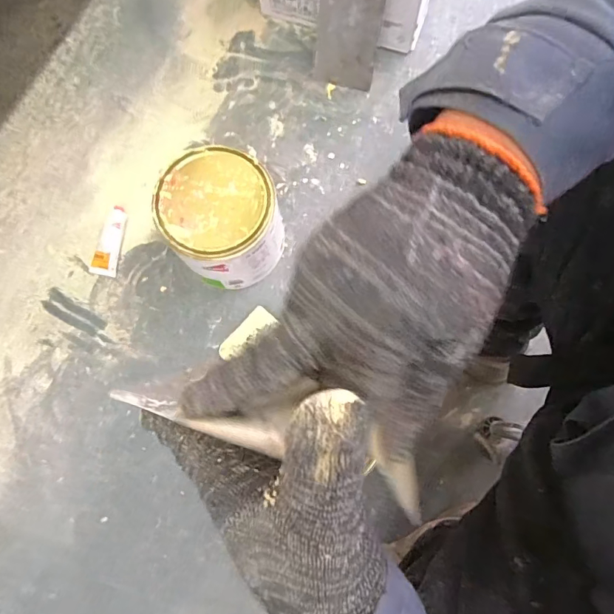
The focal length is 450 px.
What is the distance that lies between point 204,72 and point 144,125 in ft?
0.450

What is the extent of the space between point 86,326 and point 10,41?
55.8 centimetres

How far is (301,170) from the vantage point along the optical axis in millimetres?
759

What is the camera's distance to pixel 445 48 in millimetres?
801

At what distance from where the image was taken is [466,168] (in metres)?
0.181

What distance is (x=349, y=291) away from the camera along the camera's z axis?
0.573 ft

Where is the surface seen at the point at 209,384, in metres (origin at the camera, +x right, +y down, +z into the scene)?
(-0.044, 0.036, 0.202)

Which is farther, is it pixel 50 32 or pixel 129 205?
pixel 50 32

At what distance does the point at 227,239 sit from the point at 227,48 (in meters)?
0.437

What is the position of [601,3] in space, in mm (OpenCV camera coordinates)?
(116, -118, 185)

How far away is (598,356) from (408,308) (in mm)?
269

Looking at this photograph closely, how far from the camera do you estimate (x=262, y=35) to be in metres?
0.837

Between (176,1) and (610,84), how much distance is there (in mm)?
885

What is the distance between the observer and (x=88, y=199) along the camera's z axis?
0.755 meters

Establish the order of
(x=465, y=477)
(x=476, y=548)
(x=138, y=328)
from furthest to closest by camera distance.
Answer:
(x=138, y=328), (x=465, y=477), (x=476, y=548)

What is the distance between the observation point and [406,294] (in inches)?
6.61

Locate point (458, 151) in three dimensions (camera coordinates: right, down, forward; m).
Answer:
(0.061, -0.062, 0.185)

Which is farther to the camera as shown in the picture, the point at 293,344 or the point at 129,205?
the point at 129,205

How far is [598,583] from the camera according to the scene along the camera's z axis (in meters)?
0.300

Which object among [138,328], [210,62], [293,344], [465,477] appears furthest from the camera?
[210,62]

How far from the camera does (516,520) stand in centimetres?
35.4

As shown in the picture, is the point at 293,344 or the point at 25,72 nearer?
the point at 293,344
